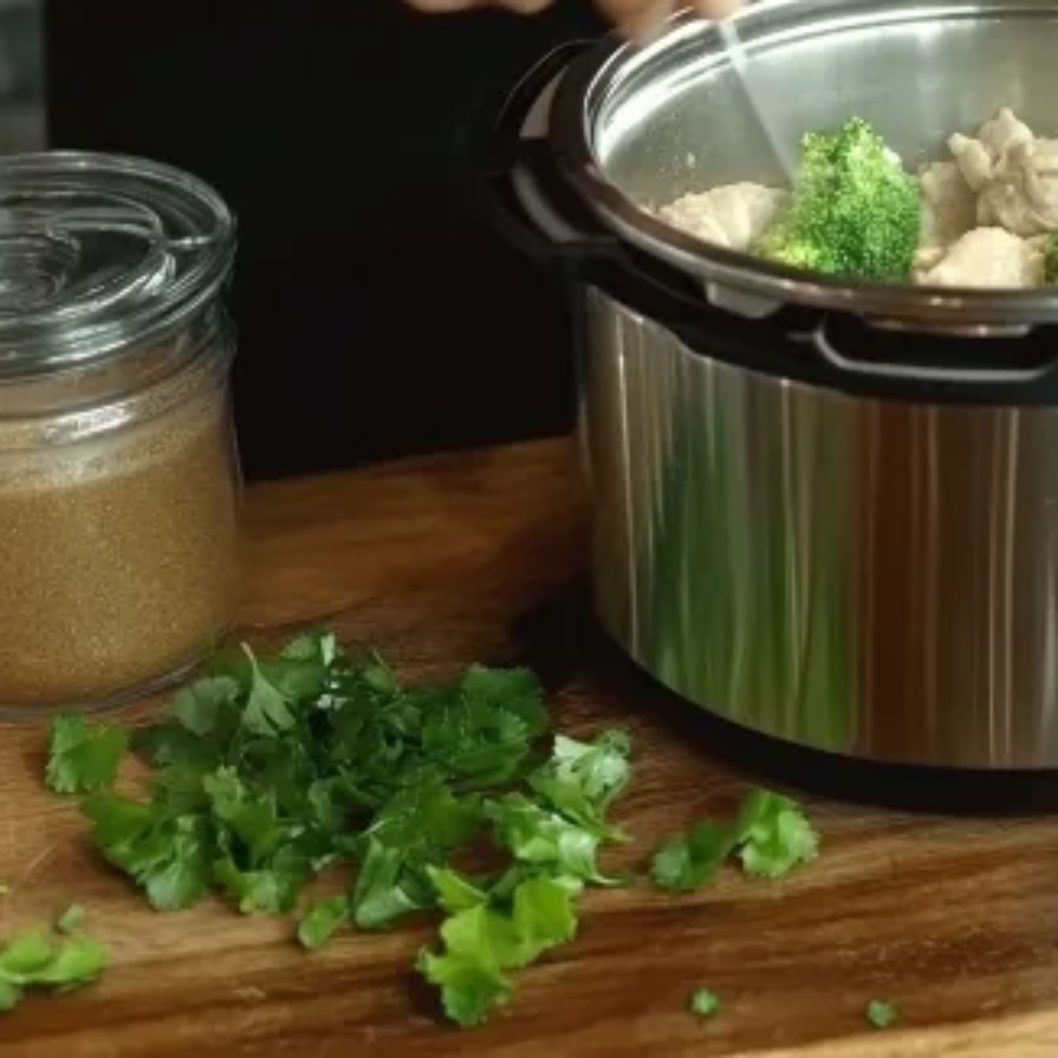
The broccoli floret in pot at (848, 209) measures 1.4 inches across.
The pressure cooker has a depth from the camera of 33.4 inches.
